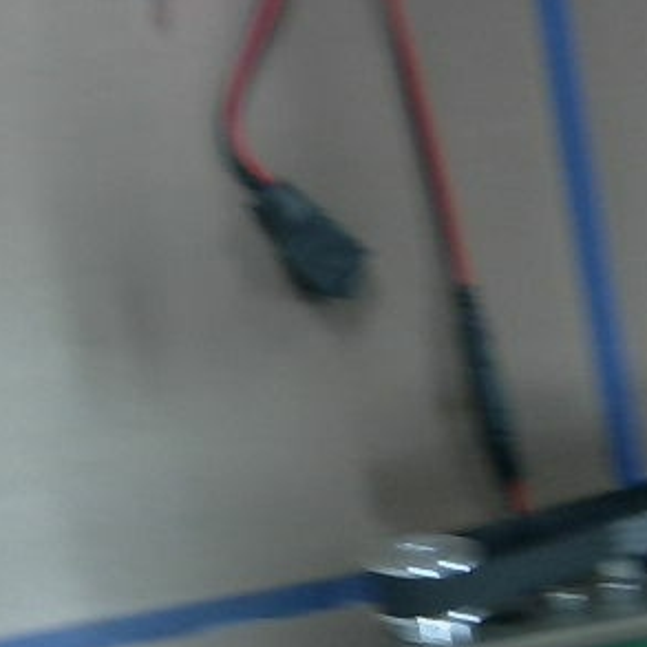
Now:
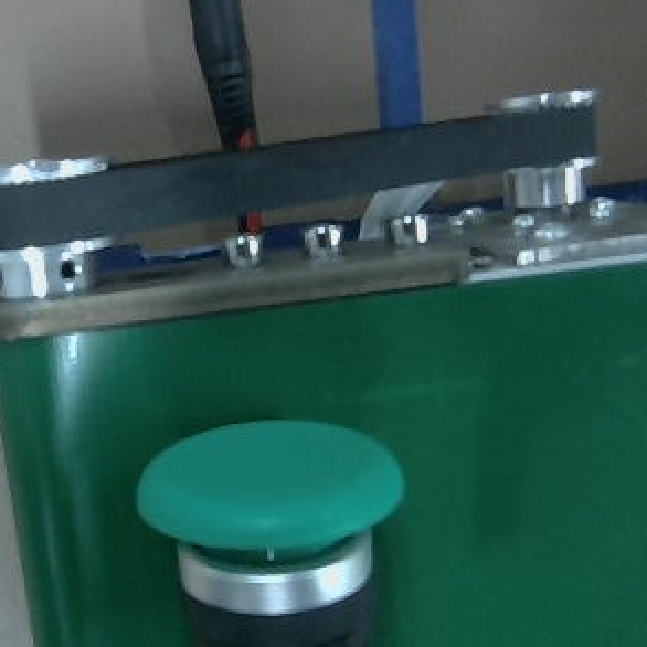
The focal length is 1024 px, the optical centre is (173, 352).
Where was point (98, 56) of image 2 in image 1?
[408, 432]
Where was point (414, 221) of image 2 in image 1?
out of view
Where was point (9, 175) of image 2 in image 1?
[414, 565]
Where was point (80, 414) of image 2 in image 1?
out of view
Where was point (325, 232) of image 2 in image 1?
[612, 581]
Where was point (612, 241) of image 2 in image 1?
out of view
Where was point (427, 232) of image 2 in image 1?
out of view
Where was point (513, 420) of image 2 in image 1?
out of view
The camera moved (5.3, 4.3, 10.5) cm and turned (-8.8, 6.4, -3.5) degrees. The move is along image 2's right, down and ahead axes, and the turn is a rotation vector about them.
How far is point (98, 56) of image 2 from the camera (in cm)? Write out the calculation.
Same point in image 1: (408, 432)
Lens distortion: small
Corrected for the turn = (408, 432) rotated by (8.8, -6.4, 3.5) degrees = (289, 285)
Parallax in y = 285 - 56 = 229 px
Pixels from centre = 285 - 352 = -67 px
Depth = (focal length * move down - pixels from centre * move ahead) / parallax = (1024 * 4.3 - (-67) * 10.5) / 229 = (4403.2 - (-703.5)) / 229 = 5106.7 / 229 = 22.3 cm
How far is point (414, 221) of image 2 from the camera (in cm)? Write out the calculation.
Same point in image 1: out of view, so can't triangulate
Depth ~ 17.4 cm
